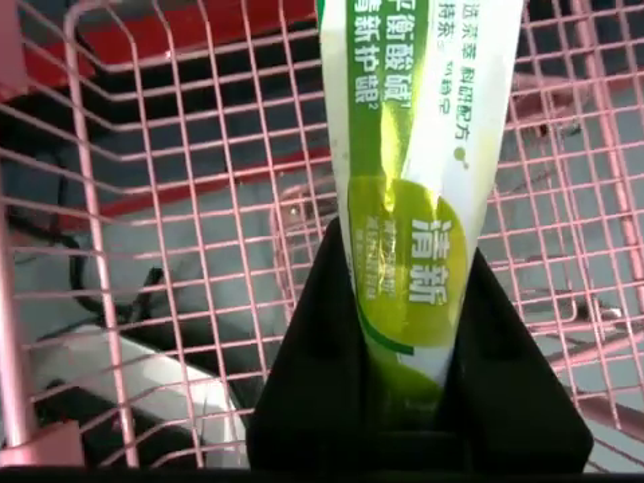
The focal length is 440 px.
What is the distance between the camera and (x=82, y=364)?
70.1 cm

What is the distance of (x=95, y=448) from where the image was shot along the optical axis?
0.700m

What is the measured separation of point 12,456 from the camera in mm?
175

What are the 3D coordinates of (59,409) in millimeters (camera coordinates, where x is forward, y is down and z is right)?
(714, 260, -403)

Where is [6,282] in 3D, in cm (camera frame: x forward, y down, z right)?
(18.7, 1.6, -12.6)

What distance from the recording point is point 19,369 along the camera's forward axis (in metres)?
0.185

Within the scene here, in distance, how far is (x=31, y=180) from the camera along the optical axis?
2.795ft

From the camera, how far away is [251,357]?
88.2 centimetres

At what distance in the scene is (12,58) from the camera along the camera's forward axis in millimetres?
215

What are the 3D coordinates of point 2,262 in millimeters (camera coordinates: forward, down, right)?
(187, 8, -127)

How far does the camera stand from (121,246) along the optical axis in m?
0.964

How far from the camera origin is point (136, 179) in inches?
32.52
